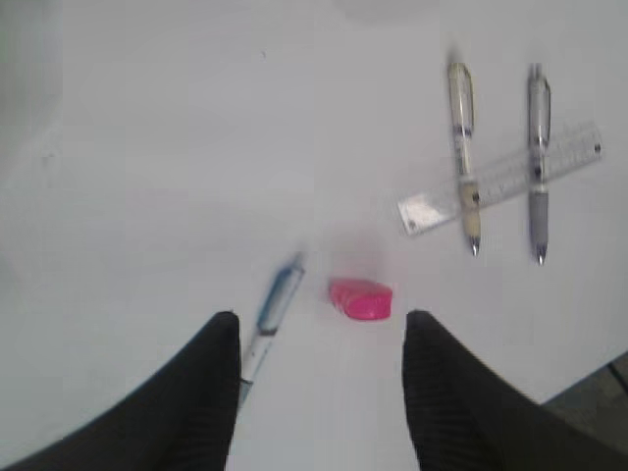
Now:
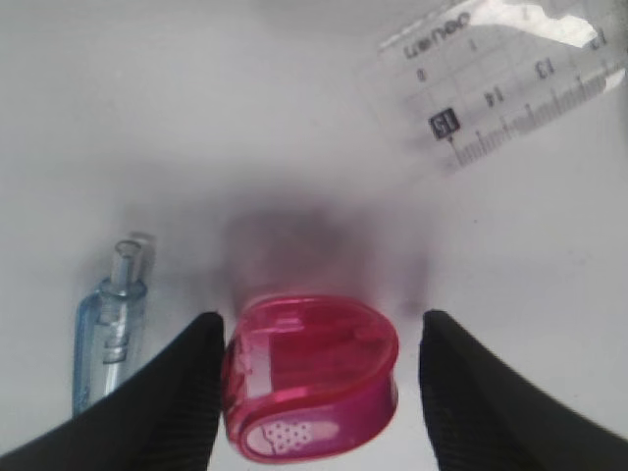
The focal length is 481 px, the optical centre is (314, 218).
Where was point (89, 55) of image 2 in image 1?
[312, 189]
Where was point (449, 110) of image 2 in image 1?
[413, 221]
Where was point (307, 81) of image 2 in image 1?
[372, 206]
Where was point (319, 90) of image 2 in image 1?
[375, 209]
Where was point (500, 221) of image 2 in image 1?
[425, 261]
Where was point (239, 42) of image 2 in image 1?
[356, 193]
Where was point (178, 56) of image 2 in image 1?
[337, 194]
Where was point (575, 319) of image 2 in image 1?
[449, 304]
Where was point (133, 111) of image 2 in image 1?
[320, 207]
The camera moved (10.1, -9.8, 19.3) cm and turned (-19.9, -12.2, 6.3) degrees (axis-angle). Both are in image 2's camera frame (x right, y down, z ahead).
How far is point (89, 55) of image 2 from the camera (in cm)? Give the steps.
Match in image 1: (312, 189)
Lens distortion: small
Without the rotation = (312, 189) rotated by (19.9, 12.2, -6.3) degrees = (408, 2)
Parallax in x = 408 - 89 = 319 px
Pixels from centre = 408 - 314 = 94 px
Depth = (focal length × move right - pixels from centre × move ahead) / parallax = (481 × 10.1 - 94 × 19.3) / 319 = (4858.1 - 1814.2) / 319 = 3043.9 / 319 = 9.5 cm
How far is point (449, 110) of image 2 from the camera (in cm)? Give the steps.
Match in image 1: (413, 221)
Lens distortion: small
Without the rotation = (413, 221) rotated by (19.9, 12.2, -6.3) degrees = (528, 21)
Parallax in y = 21 - 110 = -89 px
Pixels from centre = 21 - 218 = -197 px
Depth = (focal length × move down - pixels from centre × move ahead) / parallax = (481 × (-9.8) - (-197) × 19.3) / (-89) = (-4713.8 - (-3802.1)) / (-89) = -911.7 / (-89) = 10.2 cm
